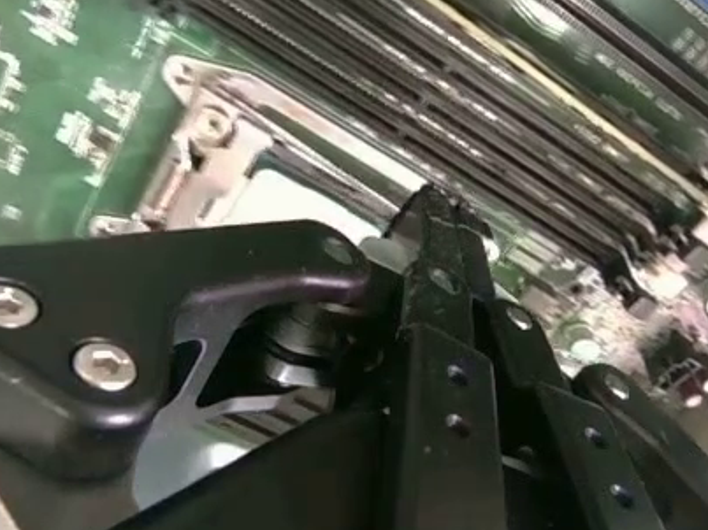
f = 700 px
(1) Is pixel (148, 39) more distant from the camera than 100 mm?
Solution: Yes.
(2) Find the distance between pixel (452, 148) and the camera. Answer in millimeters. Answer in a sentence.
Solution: Pixel (452, 148) lies at roughly 181 mm from the camera.
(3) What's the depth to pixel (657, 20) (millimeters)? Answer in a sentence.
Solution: The range from the camera to pixel (657, 20) is 159 mm.
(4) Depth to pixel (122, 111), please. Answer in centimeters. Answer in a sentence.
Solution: The depth of pixel (122, 111) is 18 cm.
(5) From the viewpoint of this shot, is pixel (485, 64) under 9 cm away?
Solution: No.
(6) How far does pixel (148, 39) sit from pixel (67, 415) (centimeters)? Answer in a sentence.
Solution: The distance of pixel (67, 415) from pixel (148, 39) is about 13 cm.
